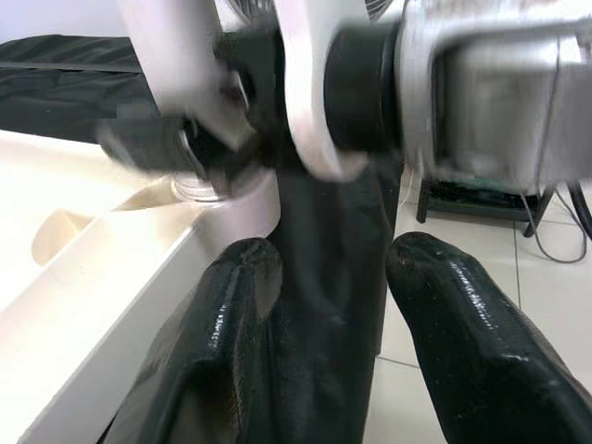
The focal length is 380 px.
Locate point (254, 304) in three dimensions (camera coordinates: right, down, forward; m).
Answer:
(-0.008, 0.016, 0.075)

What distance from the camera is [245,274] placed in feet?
0.252

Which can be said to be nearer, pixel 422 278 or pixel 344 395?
pixel 422 278

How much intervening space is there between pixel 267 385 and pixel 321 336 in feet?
0.109

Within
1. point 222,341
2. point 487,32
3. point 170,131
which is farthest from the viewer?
point 170,131

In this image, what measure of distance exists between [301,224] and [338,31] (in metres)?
0.134

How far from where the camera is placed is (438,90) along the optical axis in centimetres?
10.2

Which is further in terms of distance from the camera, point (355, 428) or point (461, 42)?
point (355, 428)

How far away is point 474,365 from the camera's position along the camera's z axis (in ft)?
0.199

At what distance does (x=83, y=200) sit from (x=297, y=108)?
6.75 inches

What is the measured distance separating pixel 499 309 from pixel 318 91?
0.076 meters

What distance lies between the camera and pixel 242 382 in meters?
0.065

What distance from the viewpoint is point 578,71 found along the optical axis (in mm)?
83

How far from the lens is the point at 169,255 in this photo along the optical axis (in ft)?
0.559

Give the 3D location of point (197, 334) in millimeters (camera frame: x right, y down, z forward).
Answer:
(-16, 18, 61)

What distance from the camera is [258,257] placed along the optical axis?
90mm

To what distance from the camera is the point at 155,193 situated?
0.649 feet

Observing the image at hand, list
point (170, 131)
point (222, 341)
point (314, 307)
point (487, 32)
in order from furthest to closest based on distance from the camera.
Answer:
point (314, 307) → point (170, 131) → point (487, 32) → point (222, 341)

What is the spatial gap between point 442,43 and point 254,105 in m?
0.064

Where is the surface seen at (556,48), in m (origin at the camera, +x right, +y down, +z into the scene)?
(0.059, -0.039, 0.084)

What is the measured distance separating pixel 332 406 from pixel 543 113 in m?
0.130

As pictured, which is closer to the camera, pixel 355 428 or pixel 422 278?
pixel 422 278

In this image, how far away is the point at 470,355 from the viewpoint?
6.2 cm
